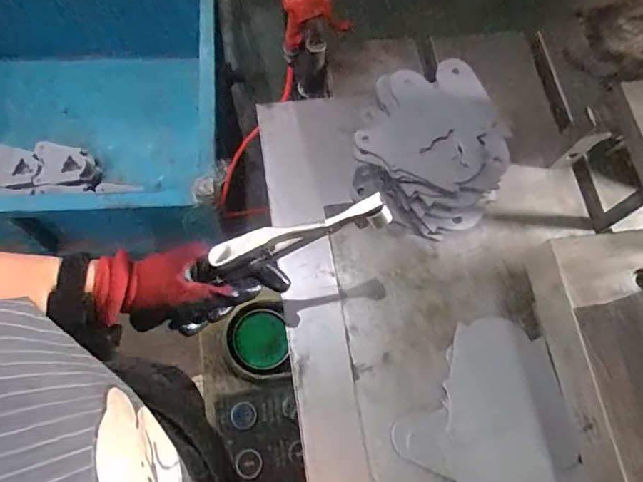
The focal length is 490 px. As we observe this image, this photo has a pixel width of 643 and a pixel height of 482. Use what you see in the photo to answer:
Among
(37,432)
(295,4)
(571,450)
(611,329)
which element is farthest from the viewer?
(295,4)

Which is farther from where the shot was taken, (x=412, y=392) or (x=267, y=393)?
(x=267, y=393)

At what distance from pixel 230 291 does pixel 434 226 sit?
0.851 ft

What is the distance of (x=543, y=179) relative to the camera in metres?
0.636

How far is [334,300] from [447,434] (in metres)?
0.177

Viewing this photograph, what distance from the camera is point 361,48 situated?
688 millimetres

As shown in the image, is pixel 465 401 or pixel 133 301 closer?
pixel 133 301

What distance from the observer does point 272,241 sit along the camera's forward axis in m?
0.417

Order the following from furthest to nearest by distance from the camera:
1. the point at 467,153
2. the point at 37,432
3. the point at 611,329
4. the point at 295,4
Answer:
the point at 295,4 → the point at 467,153 → the point at 611,329 → the point at 37,432

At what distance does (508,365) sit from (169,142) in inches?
57.57

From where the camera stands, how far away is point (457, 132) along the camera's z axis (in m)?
0.570

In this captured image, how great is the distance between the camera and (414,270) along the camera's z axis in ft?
1.865

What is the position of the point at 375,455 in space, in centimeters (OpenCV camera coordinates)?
(5.3, 21.5, 50.0)

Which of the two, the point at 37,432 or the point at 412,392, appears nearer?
the point at 37,432

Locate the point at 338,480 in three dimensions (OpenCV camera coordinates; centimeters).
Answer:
(1.6, 23.7, 49.1)

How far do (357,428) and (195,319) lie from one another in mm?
203

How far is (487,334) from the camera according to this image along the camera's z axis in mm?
541

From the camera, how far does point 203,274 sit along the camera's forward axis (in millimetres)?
431

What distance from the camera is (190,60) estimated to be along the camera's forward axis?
4.935 ft

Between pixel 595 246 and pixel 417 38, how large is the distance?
0.396m

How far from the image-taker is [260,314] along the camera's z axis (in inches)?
22.87

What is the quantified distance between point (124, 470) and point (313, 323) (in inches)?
11.52

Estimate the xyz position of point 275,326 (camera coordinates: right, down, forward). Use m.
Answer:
(-0.055, 0.100, 0.582)
